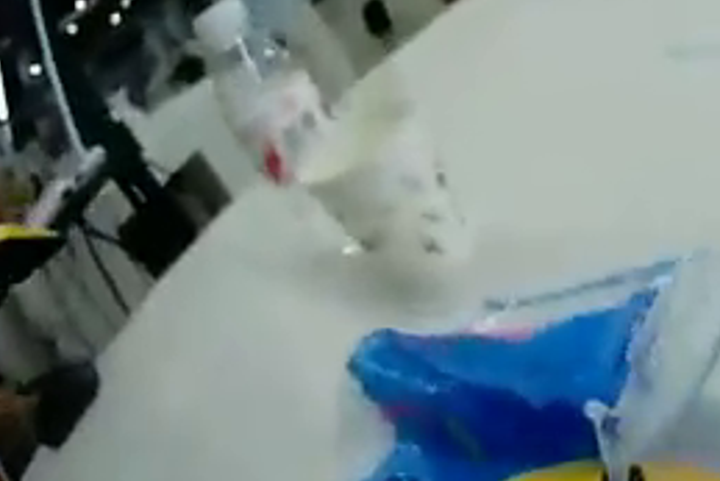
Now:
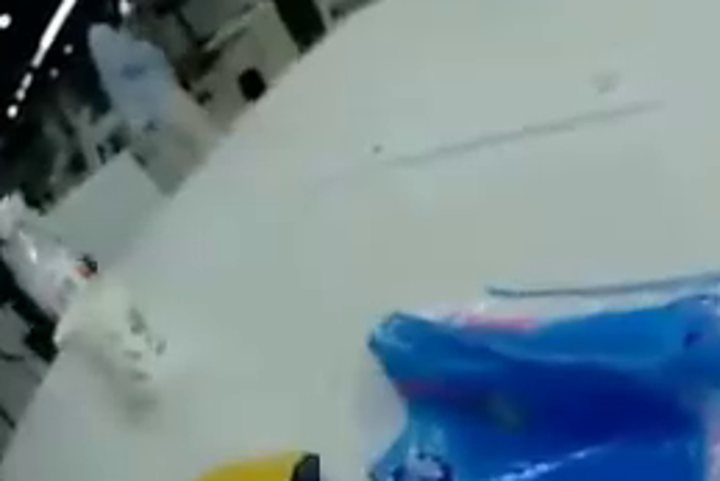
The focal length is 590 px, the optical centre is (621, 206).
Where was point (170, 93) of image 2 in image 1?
[300, 8]
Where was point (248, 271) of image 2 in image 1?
[580, 137]
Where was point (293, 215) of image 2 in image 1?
[631, 84]
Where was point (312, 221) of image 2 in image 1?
[676, 89]
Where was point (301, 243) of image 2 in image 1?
[671, 110]
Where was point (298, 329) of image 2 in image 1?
out of view
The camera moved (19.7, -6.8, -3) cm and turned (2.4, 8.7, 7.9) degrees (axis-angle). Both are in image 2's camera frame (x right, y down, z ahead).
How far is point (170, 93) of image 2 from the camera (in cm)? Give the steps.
Match in image 1: (300, 8)
Lens distortion: too large to triangulate
Depth by eye ≈ 246.2 cm
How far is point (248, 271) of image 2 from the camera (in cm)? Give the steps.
Match in image 1: (580, 137)
Lens distortion: too large to triangulate
Depth by eye ≈ 37.7 cm
